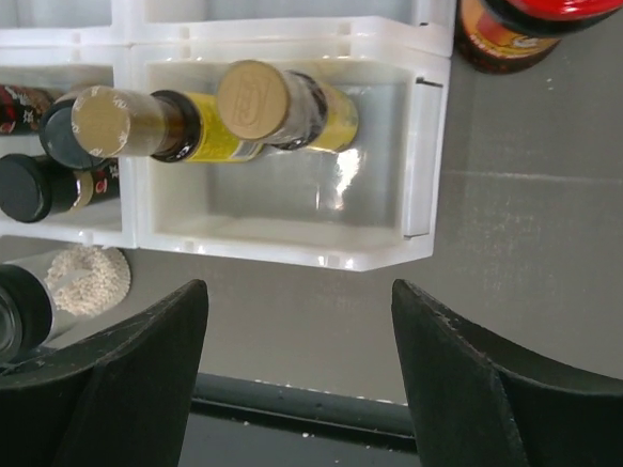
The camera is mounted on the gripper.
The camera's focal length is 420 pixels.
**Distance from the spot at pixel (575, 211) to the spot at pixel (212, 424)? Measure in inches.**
13.2 in.

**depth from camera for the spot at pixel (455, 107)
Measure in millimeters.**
278 mm.

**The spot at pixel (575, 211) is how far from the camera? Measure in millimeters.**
273 mm.

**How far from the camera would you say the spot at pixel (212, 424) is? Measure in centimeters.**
37.0 cm.

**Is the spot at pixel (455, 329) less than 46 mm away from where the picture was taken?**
No.

